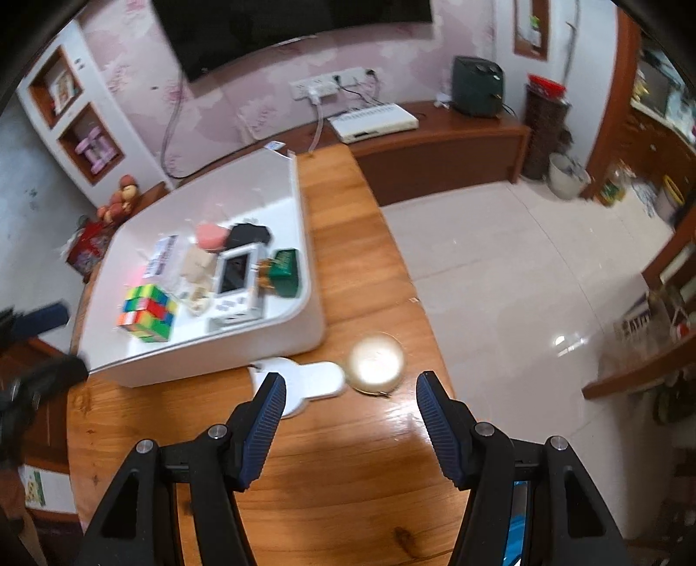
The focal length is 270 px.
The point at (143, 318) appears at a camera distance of 23.5 cm.
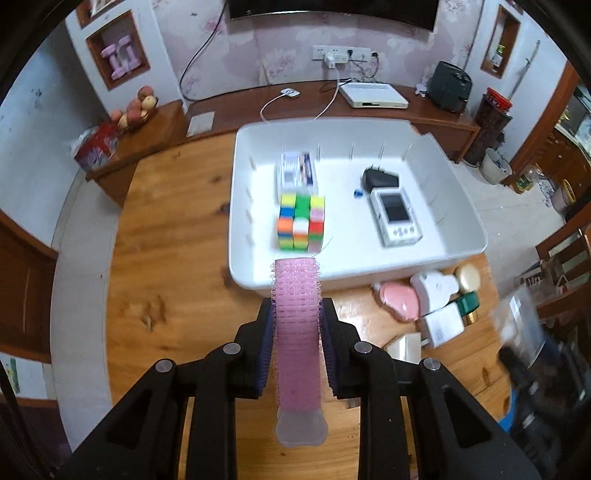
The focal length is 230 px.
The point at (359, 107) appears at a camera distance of 89.3 cm.
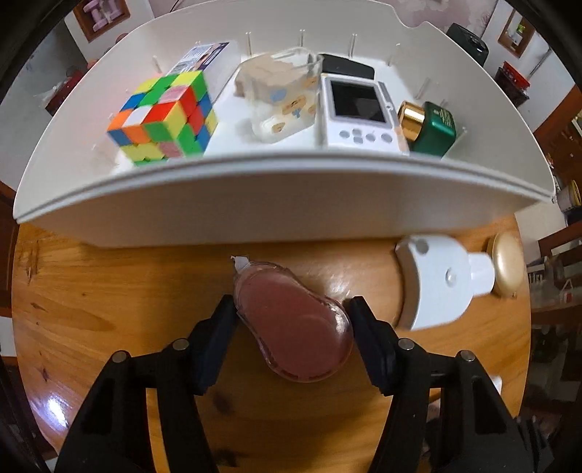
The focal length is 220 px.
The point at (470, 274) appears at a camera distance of 10.4 cm.
